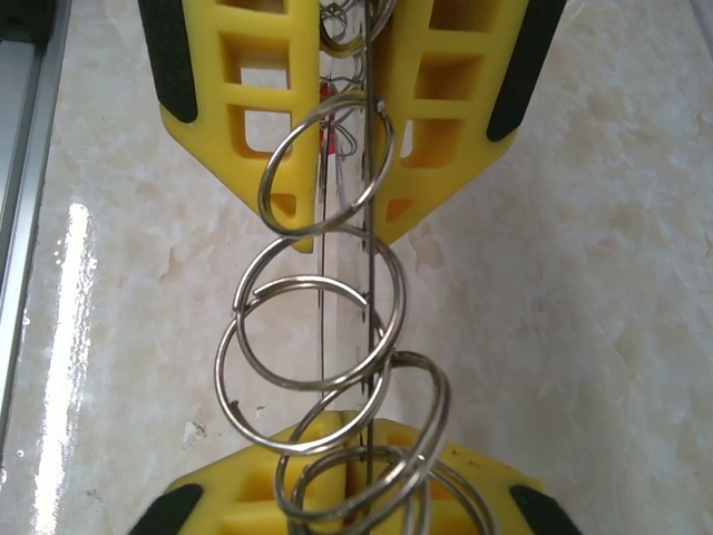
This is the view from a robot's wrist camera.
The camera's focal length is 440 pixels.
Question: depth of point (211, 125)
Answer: Point (211, 125) appears at a camera distance of 0.072 meters.

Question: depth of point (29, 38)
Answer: Point (29, 38) appears at a camera distance of 0.324 meters.

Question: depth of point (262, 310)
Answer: Point (262, 310) appears at a camera distance of 0.307 meters.

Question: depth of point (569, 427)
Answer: Point (569, 427) appears at a camera distance of 0.338 meters.

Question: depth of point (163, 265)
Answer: Point (163, 265) appears at a camera distance of 0.300 meters.

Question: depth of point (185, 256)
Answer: Point (185, 256) appears at a camera distance of 0.306 meters.

